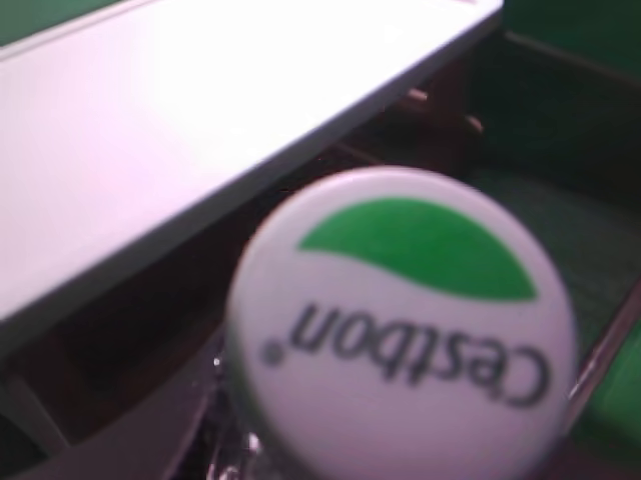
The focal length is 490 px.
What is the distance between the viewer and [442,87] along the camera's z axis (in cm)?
37.0

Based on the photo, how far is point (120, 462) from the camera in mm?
63

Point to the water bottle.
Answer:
[401, 331]
